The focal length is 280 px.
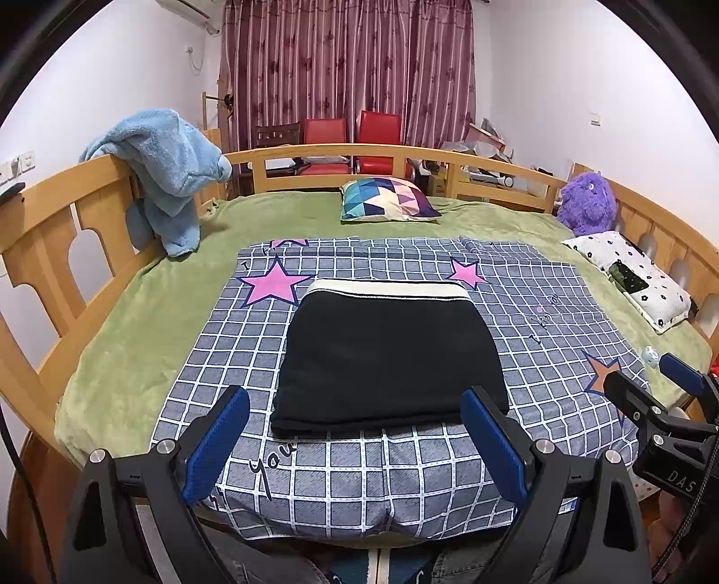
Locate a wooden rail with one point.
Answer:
[54, 233]

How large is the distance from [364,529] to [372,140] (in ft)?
8.13

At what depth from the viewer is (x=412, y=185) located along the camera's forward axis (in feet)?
3.56

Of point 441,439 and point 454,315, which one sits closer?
point 441,439

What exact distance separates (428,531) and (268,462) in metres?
0.23

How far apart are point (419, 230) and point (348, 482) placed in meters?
0.83

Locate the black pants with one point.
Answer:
(386, 355)

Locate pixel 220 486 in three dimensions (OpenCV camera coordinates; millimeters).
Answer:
(-166, 214, 263)

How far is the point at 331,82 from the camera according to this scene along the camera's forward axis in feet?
5.94

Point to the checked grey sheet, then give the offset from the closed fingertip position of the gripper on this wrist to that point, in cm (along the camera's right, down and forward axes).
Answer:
(561,324), offset (49.2, -0.8, 39.6)

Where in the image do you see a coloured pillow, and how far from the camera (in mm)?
(386,200), 954 mm

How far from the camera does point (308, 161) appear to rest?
1873mm

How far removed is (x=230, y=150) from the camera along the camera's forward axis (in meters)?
2.12

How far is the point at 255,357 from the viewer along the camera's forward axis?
0.44m

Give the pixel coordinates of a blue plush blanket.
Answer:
[166,166]

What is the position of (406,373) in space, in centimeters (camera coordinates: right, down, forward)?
(7.2, 8.4, 37.4)

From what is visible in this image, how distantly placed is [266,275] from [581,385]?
2.402 ft

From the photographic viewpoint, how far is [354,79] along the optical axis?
5.885ft

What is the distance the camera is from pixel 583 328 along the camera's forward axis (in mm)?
513

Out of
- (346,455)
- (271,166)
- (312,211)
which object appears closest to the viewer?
(346,455)

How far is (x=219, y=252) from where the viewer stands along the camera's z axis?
0.77 m

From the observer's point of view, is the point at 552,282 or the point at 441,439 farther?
the point at 552,282
